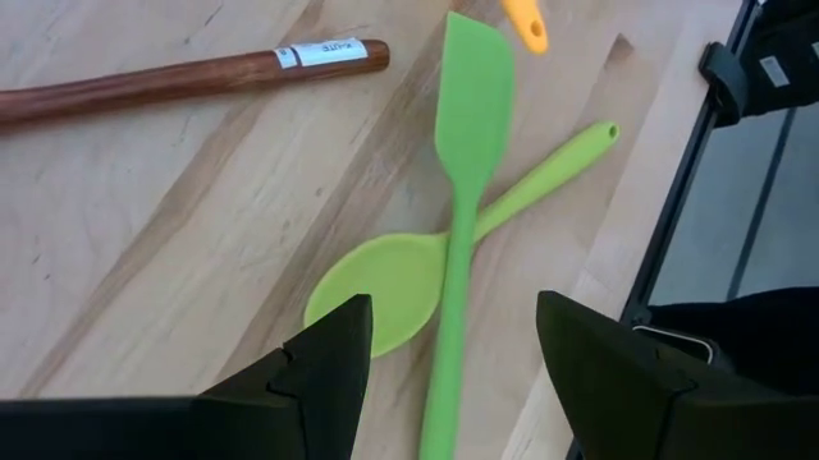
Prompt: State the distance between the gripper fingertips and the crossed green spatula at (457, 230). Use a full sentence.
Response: Measured at the fingertips, my distance to the crossed green spatula at (457, 230) is 6.3 cm.

